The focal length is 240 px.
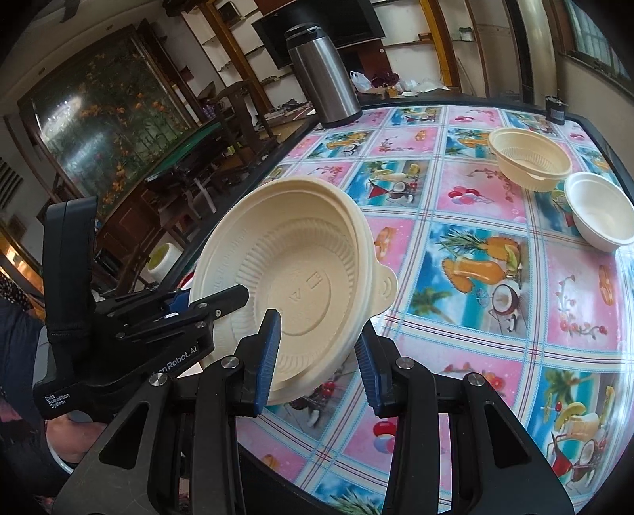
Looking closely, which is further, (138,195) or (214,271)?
(138,195)

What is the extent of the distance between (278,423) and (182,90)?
12.625 feet

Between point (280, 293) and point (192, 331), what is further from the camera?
point (280, 293)

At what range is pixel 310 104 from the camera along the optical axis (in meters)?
2.332

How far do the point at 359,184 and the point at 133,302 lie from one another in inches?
13.66

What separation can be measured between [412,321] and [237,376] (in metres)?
0.182

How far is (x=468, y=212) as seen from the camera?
10.05 inches

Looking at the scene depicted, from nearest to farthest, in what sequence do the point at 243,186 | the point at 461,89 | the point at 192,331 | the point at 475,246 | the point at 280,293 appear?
the point at 192,331 < the point at 280,293 < the point at 475,246 < the point at 243,186 < the point at 461,89

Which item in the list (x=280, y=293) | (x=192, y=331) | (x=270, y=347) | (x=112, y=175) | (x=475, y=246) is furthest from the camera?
(x=112, y=175)

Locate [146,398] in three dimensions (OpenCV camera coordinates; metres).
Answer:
(-0.054, 0.045, 0.055)

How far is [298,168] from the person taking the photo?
0.493 m

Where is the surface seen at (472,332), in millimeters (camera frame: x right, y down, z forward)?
(143, 66, 180)

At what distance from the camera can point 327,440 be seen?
17.0 cm

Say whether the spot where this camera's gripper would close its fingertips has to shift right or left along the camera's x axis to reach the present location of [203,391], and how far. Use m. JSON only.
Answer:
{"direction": "left", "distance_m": 0.036}

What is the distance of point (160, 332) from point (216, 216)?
42.5cm

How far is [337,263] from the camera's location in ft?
0.543

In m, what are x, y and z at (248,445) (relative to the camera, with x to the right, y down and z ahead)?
(-0.066, 0.187, 0.187)

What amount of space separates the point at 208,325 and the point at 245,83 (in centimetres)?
161.1

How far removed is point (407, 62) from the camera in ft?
5.195

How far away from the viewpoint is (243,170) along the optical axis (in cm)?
143.3

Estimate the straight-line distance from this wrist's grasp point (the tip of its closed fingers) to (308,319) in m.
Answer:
0.034

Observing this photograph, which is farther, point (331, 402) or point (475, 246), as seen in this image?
point (475, 246)

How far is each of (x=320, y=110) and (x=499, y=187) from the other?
1.645 feet

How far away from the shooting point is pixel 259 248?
7.65 inches

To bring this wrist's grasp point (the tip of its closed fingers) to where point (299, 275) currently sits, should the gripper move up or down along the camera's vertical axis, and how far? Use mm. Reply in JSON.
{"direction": "up", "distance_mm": 25}

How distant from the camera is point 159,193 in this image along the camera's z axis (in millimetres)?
1890

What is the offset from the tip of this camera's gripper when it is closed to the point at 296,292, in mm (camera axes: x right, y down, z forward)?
(-14, -13, 48)
